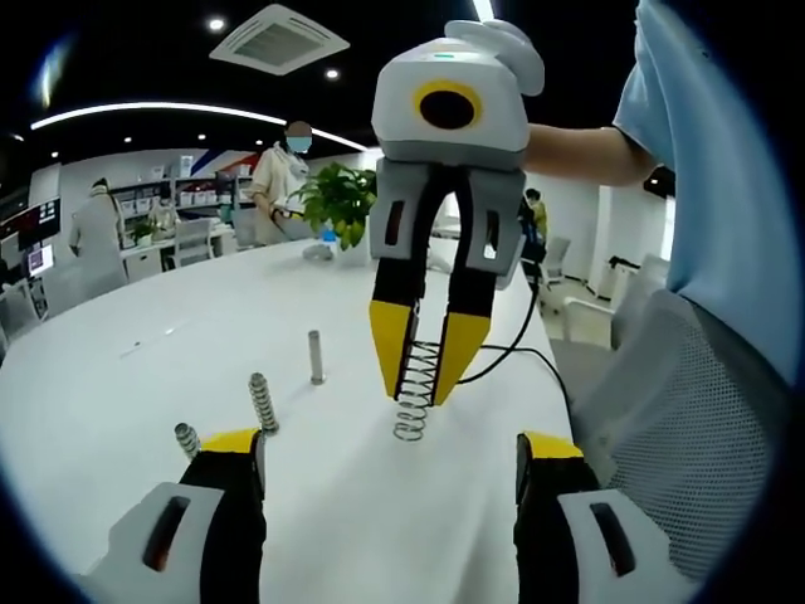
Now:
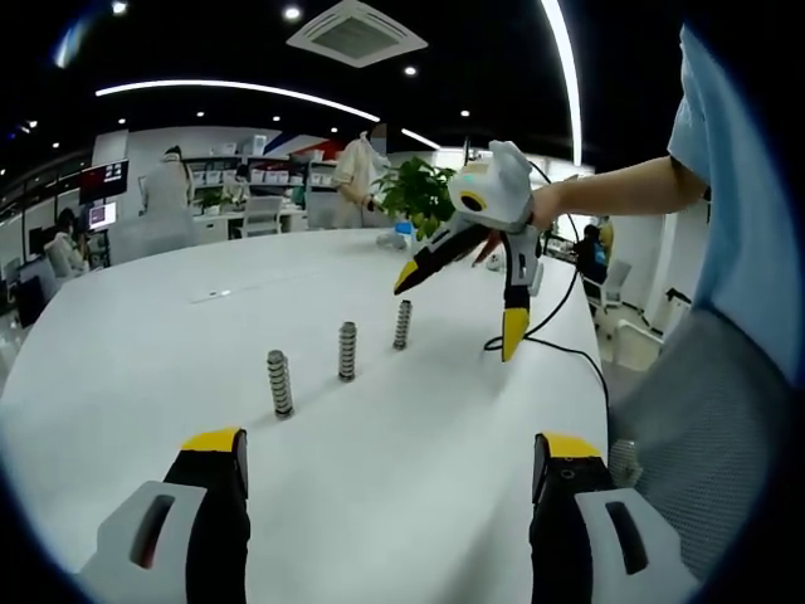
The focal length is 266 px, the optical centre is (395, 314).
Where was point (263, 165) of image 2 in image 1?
[191, 186]
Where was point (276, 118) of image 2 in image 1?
[201, 137]
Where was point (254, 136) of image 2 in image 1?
[181, 157]
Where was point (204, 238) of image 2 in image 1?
[139, 272]
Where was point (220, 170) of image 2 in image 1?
[150, 197]
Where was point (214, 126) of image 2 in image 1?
[141, 151]
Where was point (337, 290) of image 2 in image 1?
[261, 318]
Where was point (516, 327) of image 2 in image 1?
moved
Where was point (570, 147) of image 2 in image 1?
hidden
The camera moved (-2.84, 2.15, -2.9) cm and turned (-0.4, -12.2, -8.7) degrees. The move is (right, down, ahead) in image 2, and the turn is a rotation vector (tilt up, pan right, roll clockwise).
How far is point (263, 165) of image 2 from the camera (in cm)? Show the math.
Match in image 1: (191, 186)
Lens distortion: too large to triangulate
Depth ≈ 448.1 cm
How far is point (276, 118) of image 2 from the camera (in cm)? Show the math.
Match in image 1: (201, 137)
Lens distortion: too large to triangulate
Depth ≈ 420.8 cm
